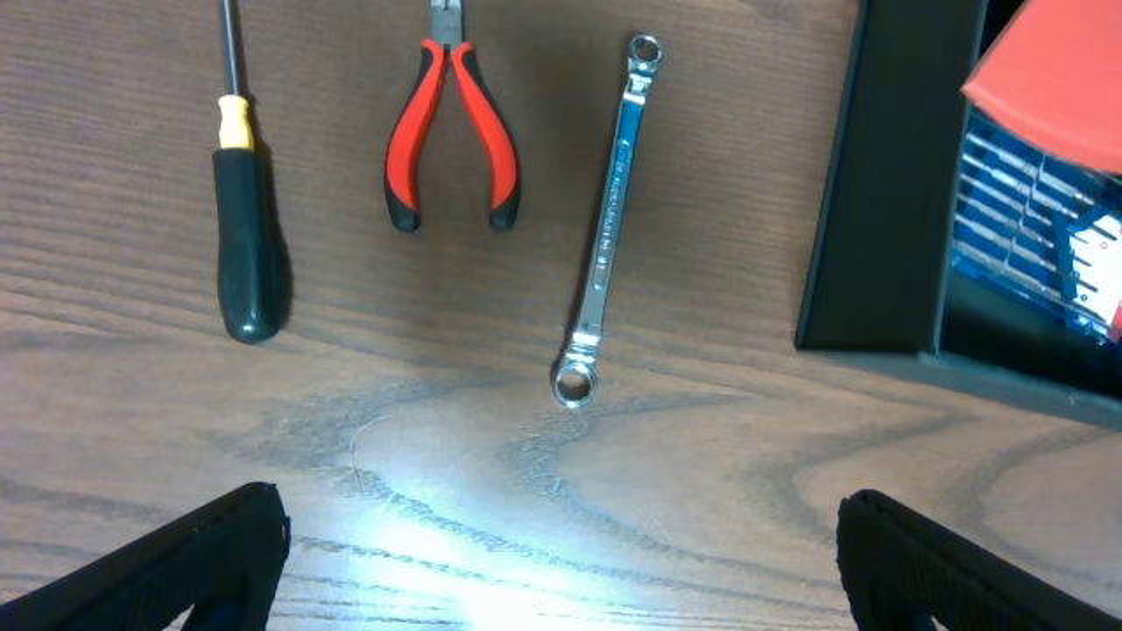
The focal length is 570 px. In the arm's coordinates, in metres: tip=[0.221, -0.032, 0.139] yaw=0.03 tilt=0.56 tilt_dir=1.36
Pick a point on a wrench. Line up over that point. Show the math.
Wrench: at (574, 375)
Where the gripper would land: (512, 424)
Offset right in the picture: about 0.027 m
Offset up in the picture: about 0.021 m
Picture right, in the arm's axes = (cos(yaw), sin(yaw)) = (cos(0.03), sin(0.03)) = (1.000, 0.030)
Picture up, in the arm's axes = (-sin(yaw), cos(yaw)) = (-0.030, 1.000)
Move = offset right * picture right + offset up * picture up = 0.027 * (1.000, 0.030) + 0.021 * (-0.030, 1.000) = (0.026, 0.022) m
Goal = tip + move = (0.221, -0.032) + (0.026, 0.022) = (0.247, -0.010) m
Distance to move = sqrt(0.026^2 + 0.022^2) = 0.034 m
Lined up already (within 0.02 m)? 0.034 >= 0.02, so no
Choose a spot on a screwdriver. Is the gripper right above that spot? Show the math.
Screwdriver: at (251, 269)
Where the gripper would land: (512, 424)
Offset right in the picture: about -0.100 m
Offset up in the picture: about 0.061 m
Picture right, in the arm's axes = (cos(yaw), sin(yaw)) = (cos(0.03), sin(0.03)) = (1.000, 0.030)
Picture up, in the arm's axes = (-sin(yaw), cos(yaw)) = (-0.030, 1.000)
Move = offset right * picture right + offset up * picture up = -0.100 * (1.000, 0.030) + 0.061 * (-0.030, 1.000) = (-0.102, 0.058) m
Goal = tip + move = (0.221, -0.032) + (-0.102, 0.058) = (0.119, 0.026) m
Distance to move = sqrt((-0.102)^2 + 0.058^2) = 0.117 m
Lined up (within 0.02 m)? 0.117 >= 0.02, so no
